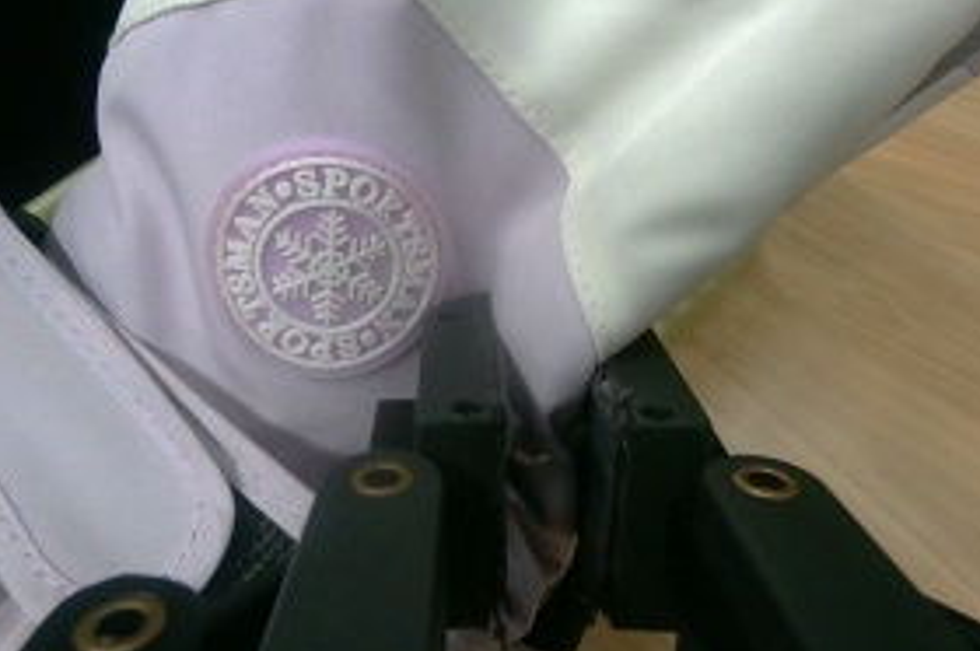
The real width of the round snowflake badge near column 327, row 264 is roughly 0.026 m.
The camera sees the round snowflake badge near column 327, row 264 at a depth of 0.090 m.
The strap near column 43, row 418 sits 0.088 m from the camera.
